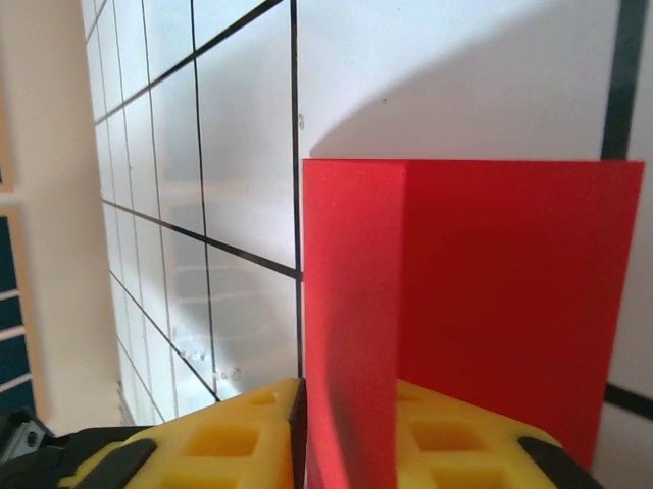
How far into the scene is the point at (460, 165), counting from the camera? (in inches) 3.3 inches
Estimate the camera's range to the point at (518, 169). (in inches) 3.0 inches
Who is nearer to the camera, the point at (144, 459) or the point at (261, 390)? the point at (144, 459)
